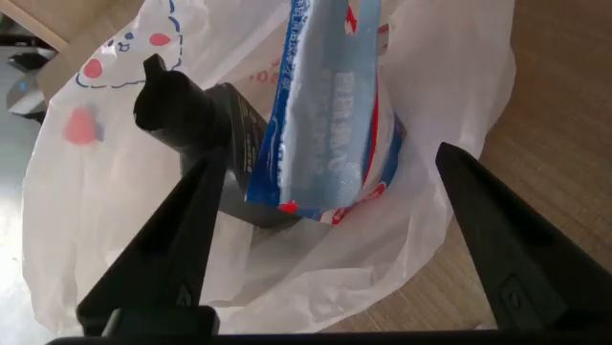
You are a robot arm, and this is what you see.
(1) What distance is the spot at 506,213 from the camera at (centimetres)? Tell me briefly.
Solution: The spot at 506,213 appears at a camera distance of 8.8 centimetres.
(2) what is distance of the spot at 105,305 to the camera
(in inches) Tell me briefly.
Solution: Measured from the camera, the spot at 105,305 is 2.6 inches away.
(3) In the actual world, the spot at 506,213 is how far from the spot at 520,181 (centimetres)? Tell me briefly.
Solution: The spot at 506,213 and the spot at 520,181 are 14.6 centimetres apart.
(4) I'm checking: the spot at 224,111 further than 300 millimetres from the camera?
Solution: No.
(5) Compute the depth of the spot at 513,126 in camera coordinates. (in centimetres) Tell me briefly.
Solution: The z-distance from the camera to the spot at 513,126 is 22.1 centimetres.
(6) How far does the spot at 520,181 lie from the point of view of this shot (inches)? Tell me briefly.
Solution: From the viewpoint of this photo, the spot at 520,181 is 8.1 inches away.
